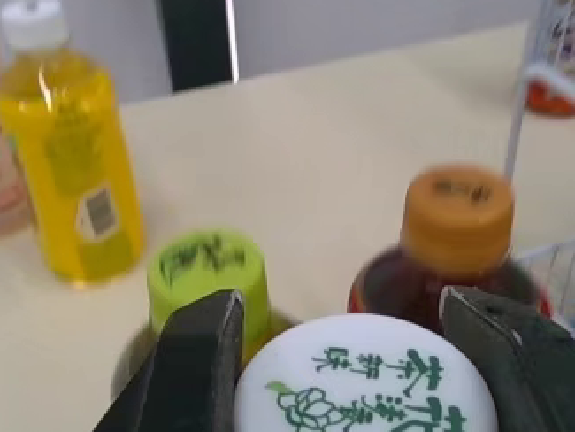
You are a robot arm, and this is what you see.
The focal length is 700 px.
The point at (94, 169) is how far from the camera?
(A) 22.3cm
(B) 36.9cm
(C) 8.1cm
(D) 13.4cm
B
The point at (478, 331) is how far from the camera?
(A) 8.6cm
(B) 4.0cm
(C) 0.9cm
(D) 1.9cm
A
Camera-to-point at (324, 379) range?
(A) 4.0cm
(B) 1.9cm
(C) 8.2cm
C
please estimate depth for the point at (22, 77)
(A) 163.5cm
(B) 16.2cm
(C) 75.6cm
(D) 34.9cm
D
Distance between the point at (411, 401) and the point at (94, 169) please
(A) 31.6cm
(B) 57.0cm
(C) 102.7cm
A
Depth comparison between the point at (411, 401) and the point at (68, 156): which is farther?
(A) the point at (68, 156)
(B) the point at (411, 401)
A
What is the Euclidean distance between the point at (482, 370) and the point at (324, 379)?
1.9cm
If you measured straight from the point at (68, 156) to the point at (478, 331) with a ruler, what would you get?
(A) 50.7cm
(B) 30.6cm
B
